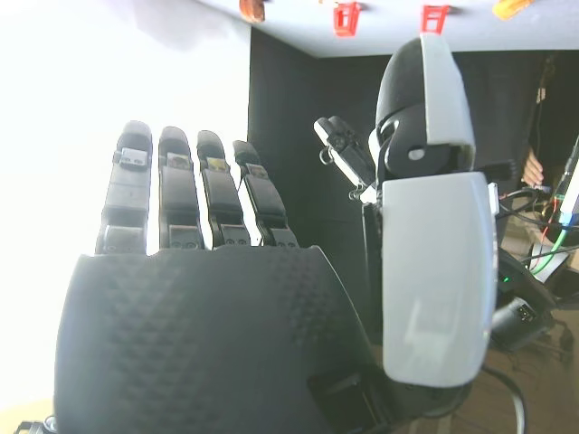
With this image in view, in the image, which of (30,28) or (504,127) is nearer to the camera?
(30,28)

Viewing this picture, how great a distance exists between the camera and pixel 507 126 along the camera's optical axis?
88.1 cm

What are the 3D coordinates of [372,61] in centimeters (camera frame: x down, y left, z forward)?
(-45.3, -22.0, 77.6)

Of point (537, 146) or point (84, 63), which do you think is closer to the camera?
point (84, 63)

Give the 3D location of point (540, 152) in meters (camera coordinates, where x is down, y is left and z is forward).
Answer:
(-0.253, -0.860, 0.955)

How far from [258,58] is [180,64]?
191mm

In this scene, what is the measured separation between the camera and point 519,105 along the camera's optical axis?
0.870m

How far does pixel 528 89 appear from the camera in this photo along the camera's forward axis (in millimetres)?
861

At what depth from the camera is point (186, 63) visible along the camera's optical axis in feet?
1.577

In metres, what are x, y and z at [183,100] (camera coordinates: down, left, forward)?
(-0.216, 0.189, 0.491)

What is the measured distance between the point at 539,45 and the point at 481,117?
316mm

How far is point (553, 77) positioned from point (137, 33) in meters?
1.185

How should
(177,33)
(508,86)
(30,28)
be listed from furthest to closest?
(508,86), (177,33), (30,28)

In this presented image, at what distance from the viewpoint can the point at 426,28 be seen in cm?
46.4

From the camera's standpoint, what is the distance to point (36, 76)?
13.53 inches

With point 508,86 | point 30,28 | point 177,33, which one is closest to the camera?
point 30,28

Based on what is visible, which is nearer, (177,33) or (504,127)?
(177,33)

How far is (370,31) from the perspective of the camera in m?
0.560

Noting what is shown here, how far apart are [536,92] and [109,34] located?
1.143 m

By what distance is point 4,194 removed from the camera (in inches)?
13.49

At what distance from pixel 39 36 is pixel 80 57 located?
0.149ft

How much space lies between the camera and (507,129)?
88.3 cm

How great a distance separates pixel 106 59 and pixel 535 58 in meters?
1.143
